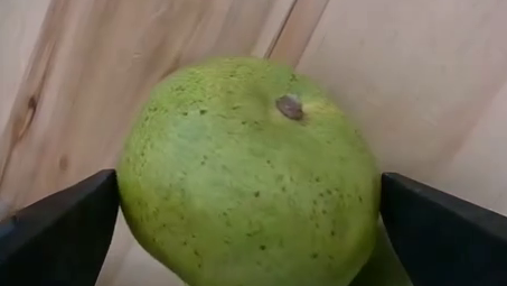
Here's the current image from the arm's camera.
Query: What's the distance from my viewpoint to the speckled green pear seen at [244, 168] in mm? Digits only.
Result: 80
Query: Wider than 160 millimetres? I mean the speckled green pear seen at [244, 168].
Result: no
